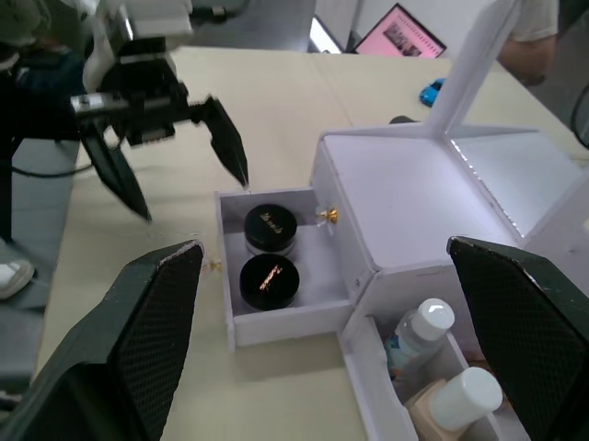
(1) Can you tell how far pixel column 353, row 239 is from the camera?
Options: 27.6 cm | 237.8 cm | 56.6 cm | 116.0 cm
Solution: 27.6 cm
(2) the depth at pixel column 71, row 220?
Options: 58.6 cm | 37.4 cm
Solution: 37.4 cm
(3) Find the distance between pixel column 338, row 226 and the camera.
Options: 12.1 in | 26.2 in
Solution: 12.1 in
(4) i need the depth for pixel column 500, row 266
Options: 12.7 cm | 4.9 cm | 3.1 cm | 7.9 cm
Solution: 7.9 cm
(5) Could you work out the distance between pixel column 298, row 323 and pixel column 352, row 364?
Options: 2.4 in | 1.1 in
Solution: 2.4 in
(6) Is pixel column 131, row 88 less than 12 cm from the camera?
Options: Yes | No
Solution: No
